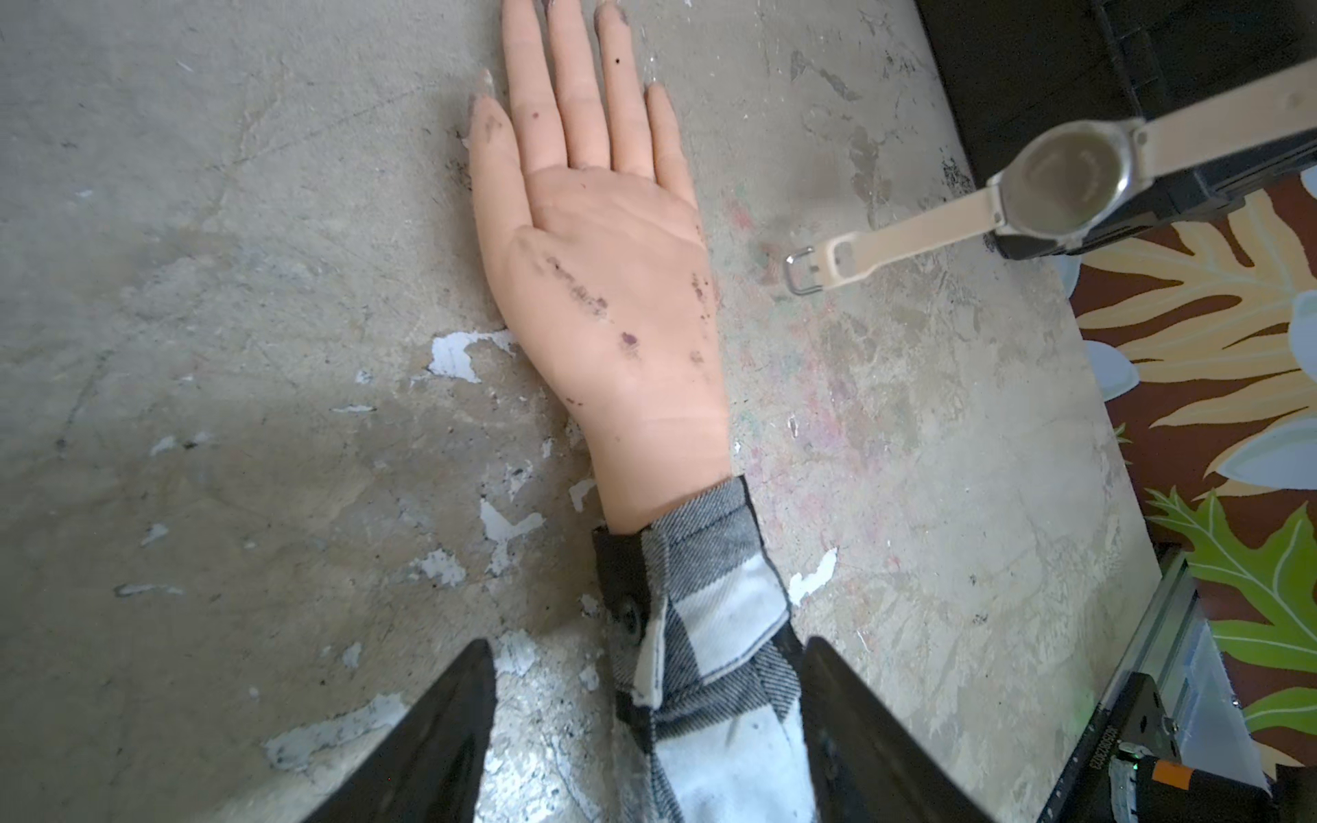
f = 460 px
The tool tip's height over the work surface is 71 mm.
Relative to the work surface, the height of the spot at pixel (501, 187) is 28 mm.
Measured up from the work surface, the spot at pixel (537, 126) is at 22 mm.
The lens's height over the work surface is 161 mm.
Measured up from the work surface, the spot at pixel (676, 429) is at 41 mm.
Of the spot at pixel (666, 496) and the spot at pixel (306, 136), the spot at pixel (666, 496) is higher.
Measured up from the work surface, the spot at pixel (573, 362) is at 36 mm.
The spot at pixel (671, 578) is 45 mm above the work surface.
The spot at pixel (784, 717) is 58 mm above the work surface.
